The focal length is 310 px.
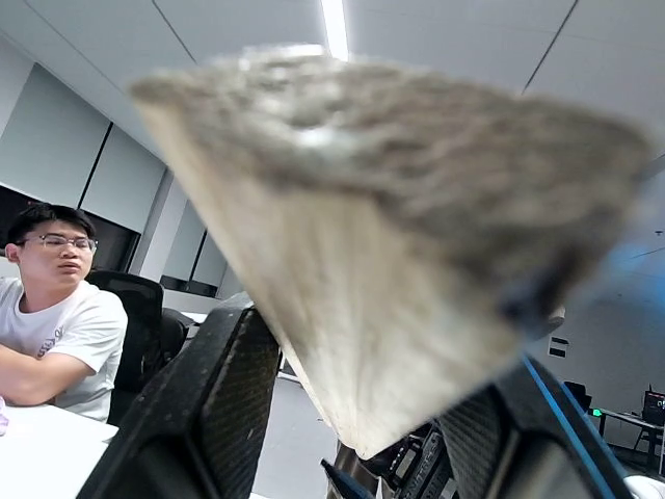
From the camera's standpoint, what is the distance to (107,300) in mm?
1060

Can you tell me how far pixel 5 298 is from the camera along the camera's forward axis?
0.942 m

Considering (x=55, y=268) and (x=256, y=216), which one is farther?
(x=55, y=268)

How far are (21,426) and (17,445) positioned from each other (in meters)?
0.104

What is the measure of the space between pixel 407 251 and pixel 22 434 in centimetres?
99.1

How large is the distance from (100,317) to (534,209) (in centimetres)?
125.2

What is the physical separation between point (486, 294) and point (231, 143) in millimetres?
44

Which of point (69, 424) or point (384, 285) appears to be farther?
point (69, 424)

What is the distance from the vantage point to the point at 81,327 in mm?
951

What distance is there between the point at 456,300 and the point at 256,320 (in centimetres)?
4.3

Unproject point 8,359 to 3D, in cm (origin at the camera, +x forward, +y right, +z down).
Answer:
(80.9, -87.2, 23.1)

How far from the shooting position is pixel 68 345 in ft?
2.972

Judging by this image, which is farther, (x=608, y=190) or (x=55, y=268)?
(x=55, y=268)

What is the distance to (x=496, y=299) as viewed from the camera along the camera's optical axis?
0.147 feet

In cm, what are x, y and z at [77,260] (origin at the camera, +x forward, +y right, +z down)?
(96.5, -81.4, -3.0)

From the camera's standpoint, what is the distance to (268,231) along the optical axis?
5.3cm

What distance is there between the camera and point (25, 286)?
3.059 feet

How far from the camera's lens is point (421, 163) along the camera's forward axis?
0.051 metres

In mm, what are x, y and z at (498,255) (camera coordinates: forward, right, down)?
(45, 22, -2)

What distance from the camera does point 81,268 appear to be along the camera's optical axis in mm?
985

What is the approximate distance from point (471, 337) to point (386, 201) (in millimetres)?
25
